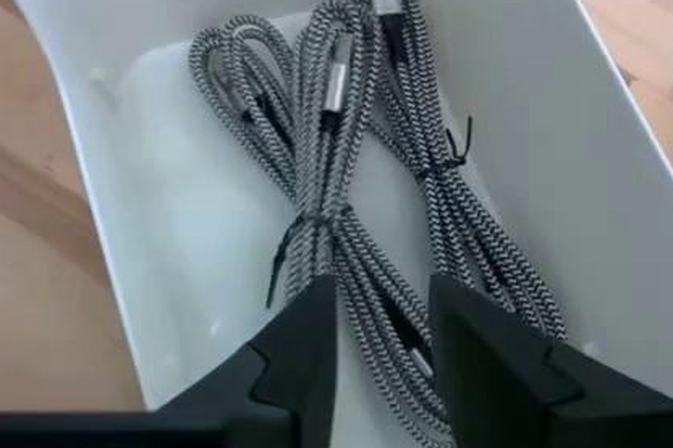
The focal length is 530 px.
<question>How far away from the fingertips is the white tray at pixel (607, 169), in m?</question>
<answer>0.077 m</answer>
